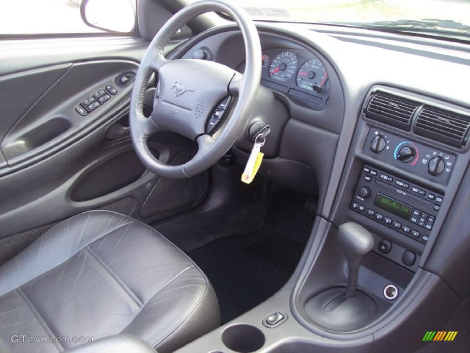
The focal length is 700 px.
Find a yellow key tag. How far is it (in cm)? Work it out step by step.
Position in the image: (253, 163)
Endpoints: (246, 183), (260, 143)
Size in the image = √((260 - 246)² + (183 - 143)²) = 42 px
True size ≈ 8.2 cm
Depth = focal length · true size / size in the image = 700 · 8.2 / 42 = 136.7 cm
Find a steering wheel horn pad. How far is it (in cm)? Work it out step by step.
Position in the image: (189, 94)
Endpoints: (162, 128), (215, 62)
Size in the image = √((215 - 162)² + (128 - 62)²) = 85 px
True size ≈ 16.9 cm
Depth = focal length · true size / size in the image = 700 · 16.9 / 85 = 139.2 cm
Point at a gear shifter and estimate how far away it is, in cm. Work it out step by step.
Position in the image: (336, 297)
Endpoints: (336, 331), (358, 224)
Size in the image = √((358 - 336)² + (331 - 224)²) = 109 px
True size ≈ 21.2 cm
Depth = focal length · true size / size in the image = 700 · 21.2 / 109 = 136.1 cm
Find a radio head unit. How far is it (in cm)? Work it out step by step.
Position in the image: (396, 203)
Endpoints: (357, 183), (433, 221)
Size in the image = √((433 - 357)² + (221 - 183)²) = 85 px
True size ≈ 16.3 cm
Depth = focal length · true size / size in the image = 700 · 16.3 / 85 = 134.2 cm
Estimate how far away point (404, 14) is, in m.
1.562
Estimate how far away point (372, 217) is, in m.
1.394
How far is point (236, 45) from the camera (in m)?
1.644
